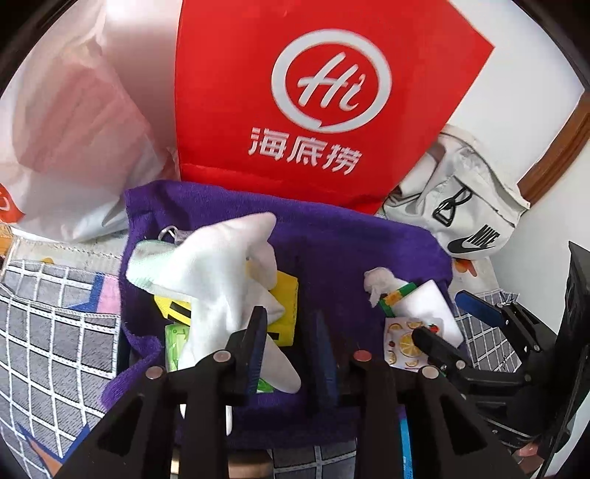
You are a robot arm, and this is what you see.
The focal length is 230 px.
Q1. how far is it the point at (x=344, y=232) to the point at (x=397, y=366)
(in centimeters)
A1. 15.4cm

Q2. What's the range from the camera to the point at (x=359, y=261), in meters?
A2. 0.245m

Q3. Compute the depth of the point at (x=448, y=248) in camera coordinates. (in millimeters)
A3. 289mm

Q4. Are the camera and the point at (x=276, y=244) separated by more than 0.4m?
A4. nope

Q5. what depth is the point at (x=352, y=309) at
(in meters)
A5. 0.216m

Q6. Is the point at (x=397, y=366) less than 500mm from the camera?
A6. yep

